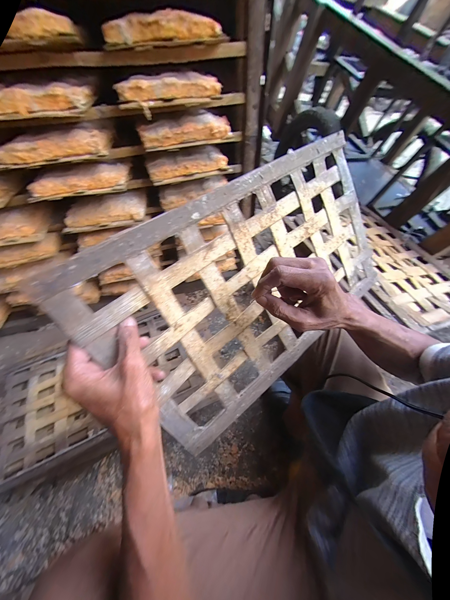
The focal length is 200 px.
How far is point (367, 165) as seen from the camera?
1259 mm

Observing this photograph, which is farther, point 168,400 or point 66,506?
point 66,506

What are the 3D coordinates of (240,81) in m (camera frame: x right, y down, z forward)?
(0.036, -0.528, 0.492)

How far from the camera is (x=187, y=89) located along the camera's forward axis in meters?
0.430

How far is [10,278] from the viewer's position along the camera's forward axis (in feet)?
2.083

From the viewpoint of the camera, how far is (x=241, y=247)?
31.4 cm

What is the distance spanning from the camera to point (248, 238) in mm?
315

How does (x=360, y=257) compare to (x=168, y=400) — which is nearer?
(x=168, y=400)

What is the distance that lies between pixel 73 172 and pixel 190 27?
0.407m

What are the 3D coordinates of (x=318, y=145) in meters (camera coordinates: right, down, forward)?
(0.162, -0.268, 0.353)

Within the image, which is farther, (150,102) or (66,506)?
(66,506)

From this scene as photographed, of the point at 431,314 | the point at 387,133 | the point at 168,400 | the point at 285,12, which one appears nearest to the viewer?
the point at 168,400

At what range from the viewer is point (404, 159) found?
1.398 m

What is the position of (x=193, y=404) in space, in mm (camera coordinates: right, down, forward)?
(-47, 158, 308)

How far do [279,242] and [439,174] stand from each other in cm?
78.0

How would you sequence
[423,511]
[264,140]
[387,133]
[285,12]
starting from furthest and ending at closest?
[264,140], [387,133], [285,12], [423,511]

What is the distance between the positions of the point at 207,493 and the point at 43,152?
903mm

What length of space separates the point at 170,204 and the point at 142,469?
0.628 metres

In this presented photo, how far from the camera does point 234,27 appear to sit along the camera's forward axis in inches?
17.18

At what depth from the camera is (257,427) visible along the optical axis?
0.689 metres

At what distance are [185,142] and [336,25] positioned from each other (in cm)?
143.9

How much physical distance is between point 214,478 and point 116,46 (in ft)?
3.404

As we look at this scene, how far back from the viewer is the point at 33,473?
0.514 m
